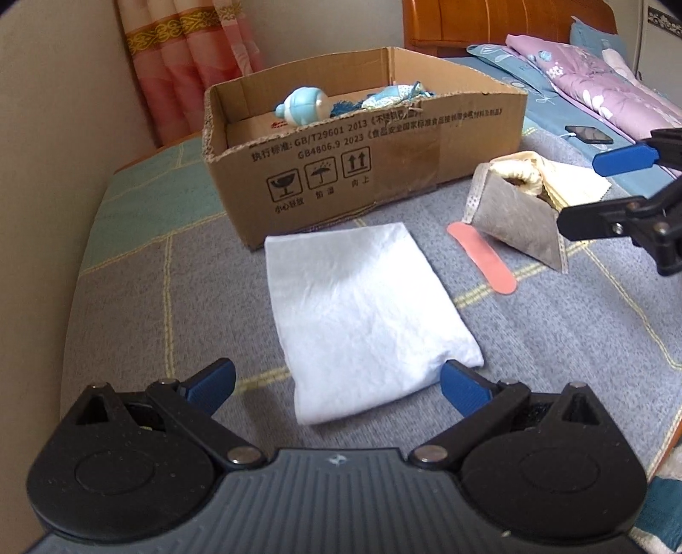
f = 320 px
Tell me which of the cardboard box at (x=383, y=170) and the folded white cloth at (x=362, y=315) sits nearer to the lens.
The folded white cloth is closer.
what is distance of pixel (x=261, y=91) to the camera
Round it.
The depth is 34 centimetres.
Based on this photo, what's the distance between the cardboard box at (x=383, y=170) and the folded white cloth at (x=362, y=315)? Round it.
10 centimetres
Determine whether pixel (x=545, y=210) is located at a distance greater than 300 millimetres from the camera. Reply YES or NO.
NO
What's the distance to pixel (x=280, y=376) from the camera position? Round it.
Approximately 16 centimetres.
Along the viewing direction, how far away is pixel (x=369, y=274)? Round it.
Looks like 18 centimetres.
